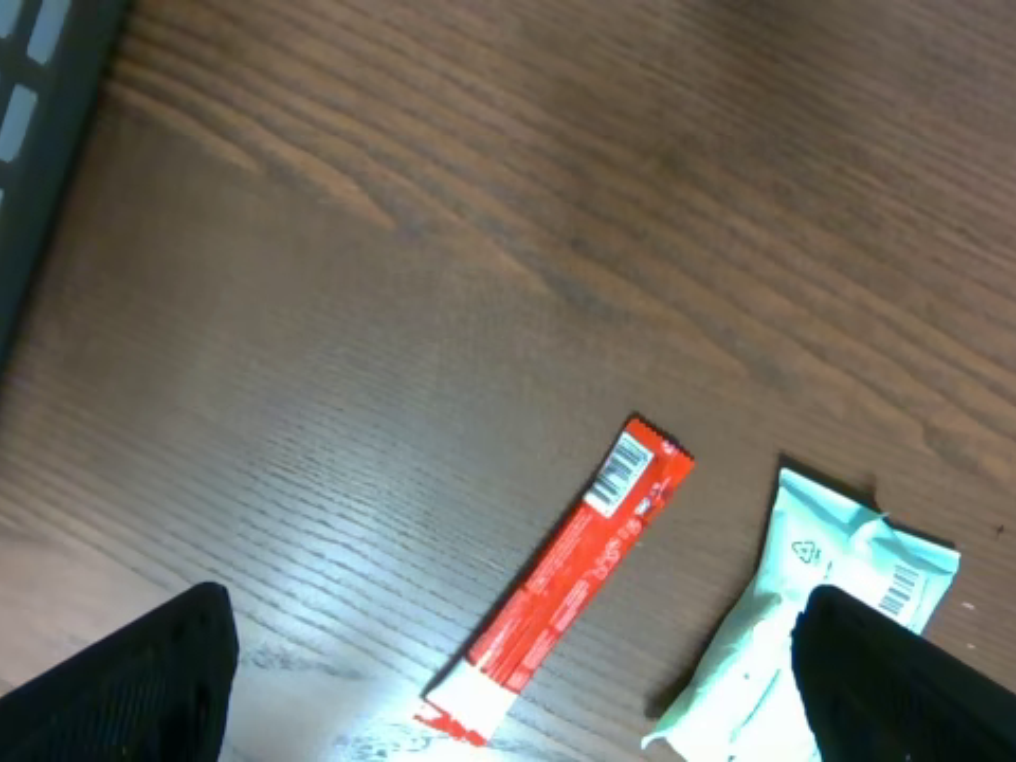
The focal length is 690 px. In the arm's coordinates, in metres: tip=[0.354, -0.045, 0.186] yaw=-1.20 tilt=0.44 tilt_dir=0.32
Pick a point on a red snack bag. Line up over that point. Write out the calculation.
Red snack bag: pixel (646, 466)
Where the gripper would land: (494, 453)
Gap right in the picture ≈ 0.063 m
Gap up in the picture ≈ -0.004 m
Picture right, in the arm's axes = (cos(yaw), sin(yaw)) = (cos(-1.20), sin(-1.20)) = (0.362, -0.932)
Picture up, in the arm's axes = (-sin(yaw), cos(yaw)) = (0.932, 0.362)
Move = gap right · picture right + gap up · picture up = 0.063 · (0.362, -0.932) + (-0.004) · (0.932, 0.362) = (0.019, -0.060) m
New position = tip + move = (0.354, -0.045) + (0.019, -0.060) = (0.373, -0.105) m
Length of the move = √(0.019² + (-0.060)²) = 0.063 m
Already lined up (within 0.02 m)? 0.063 ≥ 0.02, so no
